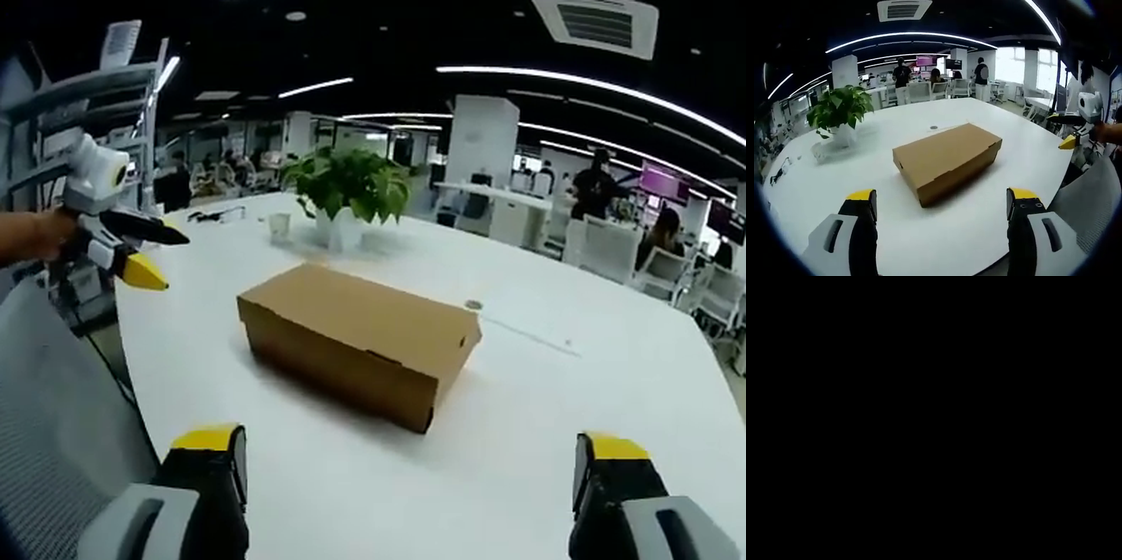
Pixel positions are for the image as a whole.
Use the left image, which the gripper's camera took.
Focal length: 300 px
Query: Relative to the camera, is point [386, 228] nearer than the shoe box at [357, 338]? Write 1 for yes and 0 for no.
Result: 0
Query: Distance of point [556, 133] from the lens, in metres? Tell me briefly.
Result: The z-distance from the camera to point [556, 133] is 4.817 metres.
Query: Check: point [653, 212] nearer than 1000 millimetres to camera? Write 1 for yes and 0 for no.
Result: 0
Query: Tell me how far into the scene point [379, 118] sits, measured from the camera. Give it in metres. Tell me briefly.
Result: Point [379, 118] is at a depth of 5.585 metres.
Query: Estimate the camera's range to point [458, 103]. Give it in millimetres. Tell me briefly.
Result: The depth of point [458, 103] is 4897 millimetres.
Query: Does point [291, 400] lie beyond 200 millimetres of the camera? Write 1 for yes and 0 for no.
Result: 1
